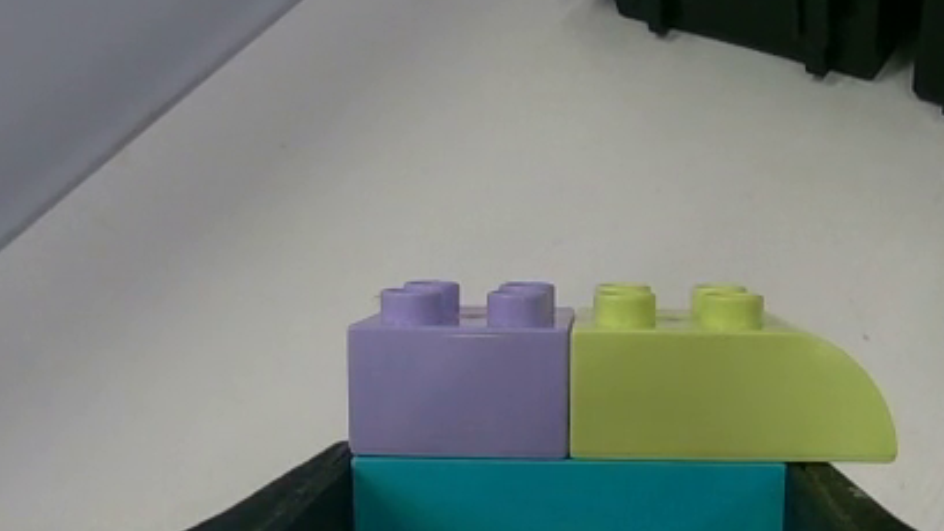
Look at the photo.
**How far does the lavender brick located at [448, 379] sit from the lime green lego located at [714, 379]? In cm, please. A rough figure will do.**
approx. 4 cm

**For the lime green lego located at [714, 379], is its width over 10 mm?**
yes

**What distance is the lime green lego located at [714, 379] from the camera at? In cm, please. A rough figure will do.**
approx. 13 cm

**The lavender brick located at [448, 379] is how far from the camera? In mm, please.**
approx. 127 mm

